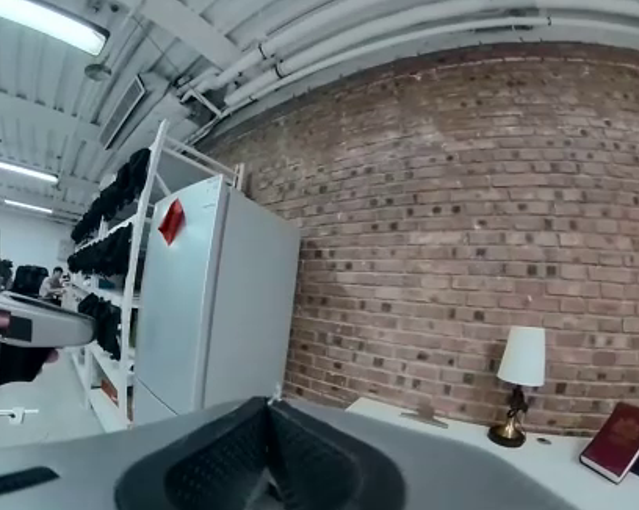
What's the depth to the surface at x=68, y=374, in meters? 1.400 meters.
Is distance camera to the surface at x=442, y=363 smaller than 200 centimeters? Yes.
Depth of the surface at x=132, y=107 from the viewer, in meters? 1.482 meters.
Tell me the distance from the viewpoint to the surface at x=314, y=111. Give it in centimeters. 145.0 centimeters.
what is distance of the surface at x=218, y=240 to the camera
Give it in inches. 28.3 inches.
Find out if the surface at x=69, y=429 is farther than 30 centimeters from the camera Yes.
